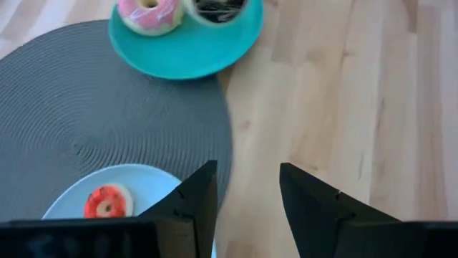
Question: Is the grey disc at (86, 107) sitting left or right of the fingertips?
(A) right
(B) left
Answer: (B)

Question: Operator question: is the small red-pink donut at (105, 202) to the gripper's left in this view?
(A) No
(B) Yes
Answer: (B)

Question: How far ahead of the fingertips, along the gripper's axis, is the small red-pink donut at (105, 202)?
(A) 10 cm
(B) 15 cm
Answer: (A)

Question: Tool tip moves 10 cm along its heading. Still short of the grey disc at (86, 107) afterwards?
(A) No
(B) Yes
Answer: (B)

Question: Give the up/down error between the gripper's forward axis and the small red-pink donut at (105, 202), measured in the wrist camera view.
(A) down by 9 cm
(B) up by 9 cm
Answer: (A)

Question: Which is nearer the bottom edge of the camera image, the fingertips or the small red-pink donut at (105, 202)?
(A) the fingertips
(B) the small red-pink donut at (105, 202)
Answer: (B)

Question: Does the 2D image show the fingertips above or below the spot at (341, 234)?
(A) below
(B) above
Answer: (B)

